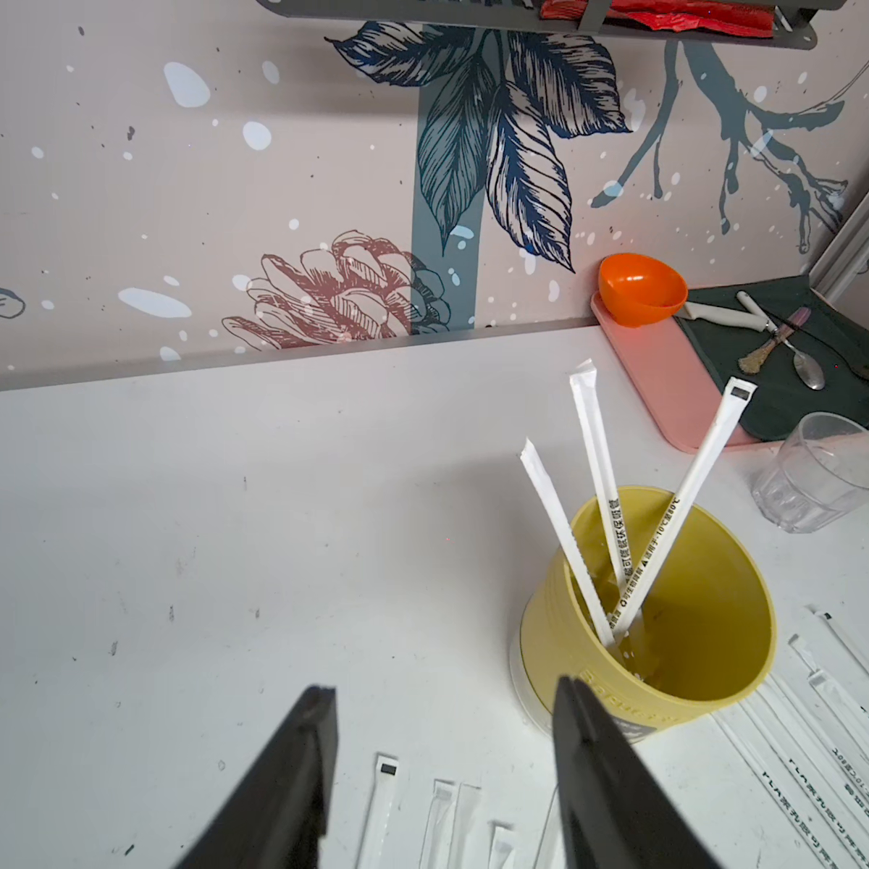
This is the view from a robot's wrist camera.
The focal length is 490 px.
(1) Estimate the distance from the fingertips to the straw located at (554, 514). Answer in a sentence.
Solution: I estimate 16.6 centimetres.
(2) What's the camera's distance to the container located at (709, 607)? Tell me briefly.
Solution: Close to 30.7 centimetres.
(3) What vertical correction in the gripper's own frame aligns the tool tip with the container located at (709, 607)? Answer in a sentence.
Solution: Move the gripper 14.7 centimetres down.
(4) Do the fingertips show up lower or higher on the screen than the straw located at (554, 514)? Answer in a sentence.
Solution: In the image, the fingertips appear lower than the straw located at (554, 514).
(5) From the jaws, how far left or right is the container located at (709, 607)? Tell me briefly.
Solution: 16.5 centimetres right, more or less.
